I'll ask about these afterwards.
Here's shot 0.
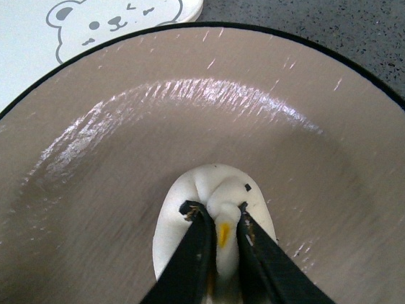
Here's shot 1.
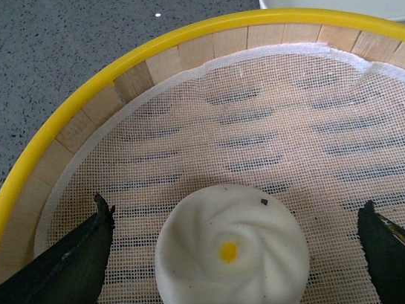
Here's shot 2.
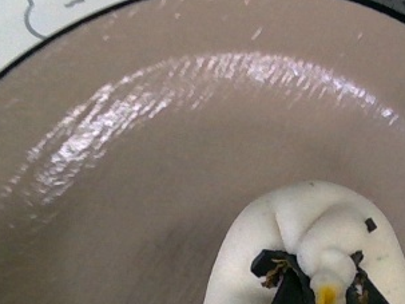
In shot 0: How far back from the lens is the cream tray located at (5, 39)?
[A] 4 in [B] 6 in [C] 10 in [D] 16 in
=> [C]
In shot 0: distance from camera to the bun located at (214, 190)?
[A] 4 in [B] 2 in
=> [A]
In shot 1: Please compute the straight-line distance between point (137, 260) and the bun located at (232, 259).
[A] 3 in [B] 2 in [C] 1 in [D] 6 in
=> [B]
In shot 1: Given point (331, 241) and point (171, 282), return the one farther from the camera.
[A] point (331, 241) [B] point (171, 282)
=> [A]
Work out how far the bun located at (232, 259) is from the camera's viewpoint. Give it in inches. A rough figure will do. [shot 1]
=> 4 in
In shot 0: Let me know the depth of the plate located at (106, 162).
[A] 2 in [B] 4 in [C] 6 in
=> [C]
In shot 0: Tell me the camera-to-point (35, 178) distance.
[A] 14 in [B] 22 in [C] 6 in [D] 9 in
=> [C]
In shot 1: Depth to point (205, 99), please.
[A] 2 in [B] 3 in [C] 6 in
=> [C]
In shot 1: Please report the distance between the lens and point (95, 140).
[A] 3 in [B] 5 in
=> [B]
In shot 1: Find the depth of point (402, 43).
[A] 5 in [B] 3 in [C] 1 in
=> [A]
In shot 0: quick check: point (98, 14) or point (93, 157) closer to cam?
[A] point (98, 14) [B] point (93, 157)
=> [B]
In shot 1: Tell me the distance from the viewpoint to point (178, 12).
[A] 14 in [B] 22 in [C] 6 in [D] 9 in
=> [D]
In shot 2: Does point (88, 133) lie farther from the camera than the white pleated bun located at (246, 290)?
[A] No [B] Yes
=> [B]
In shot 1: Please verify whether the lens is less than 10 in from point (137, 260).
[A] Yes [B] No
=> [A]
